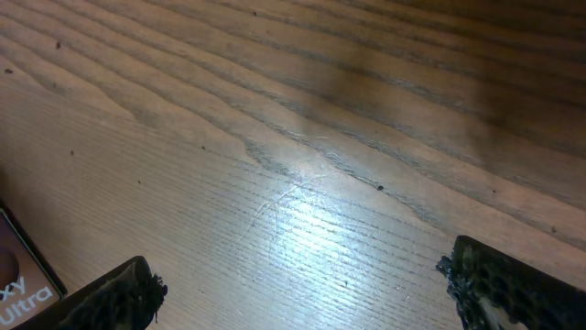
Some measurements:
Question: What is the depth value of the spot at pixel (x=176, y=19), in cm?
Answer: 16cm

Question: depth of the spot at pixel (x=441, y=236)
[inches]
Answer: 6in

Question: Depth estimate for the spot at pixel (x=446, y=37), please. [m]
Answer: 0.12m

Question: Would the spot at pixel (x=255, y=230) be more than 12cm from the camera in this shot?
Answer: yes

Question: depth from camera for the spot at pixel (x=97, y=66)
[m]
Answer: 0.19m

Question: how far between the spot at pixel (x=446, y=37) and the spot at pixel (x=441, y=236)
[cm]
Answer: 9cm

